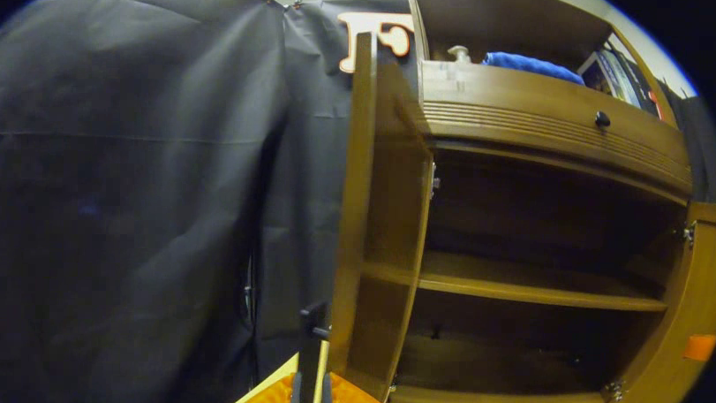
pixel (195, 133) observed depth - 47.0 centimetres
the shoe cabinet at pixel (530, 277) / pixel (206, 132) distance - 69.5 centimetres
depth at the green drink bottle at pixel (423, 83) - can't see any green drink bottle
